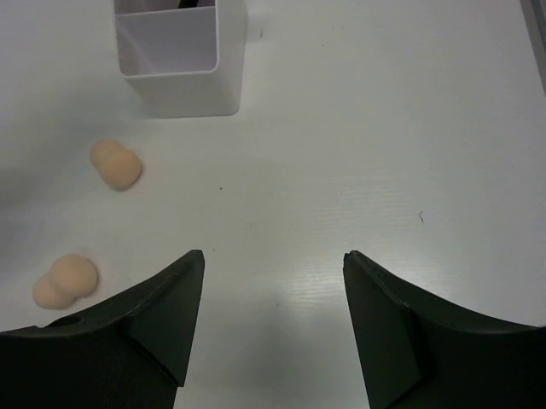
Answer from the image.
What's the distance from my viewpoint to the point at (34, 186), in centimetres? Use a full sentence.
The point at (34, 186) has a depth from the camera of 35.9 centimetres.
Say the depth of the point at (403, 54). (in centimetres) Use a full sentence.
From where the picture was taken, the point at (403, 54) is about 34.3 centimetres away.
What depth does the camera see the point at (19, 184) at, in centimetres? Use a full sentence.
The point at (19, 184) lies at roughly 36.2 centimetres from the camera.
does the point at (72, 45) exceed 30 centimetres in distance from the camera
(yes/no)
Yes
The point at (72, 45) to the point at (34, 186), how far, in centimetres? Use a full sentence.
distance from the point at (72, 45) to the point at (34, 186) is roughly 18.5 centimetres
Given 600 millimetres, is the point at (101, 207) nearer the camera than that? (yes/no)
Yes
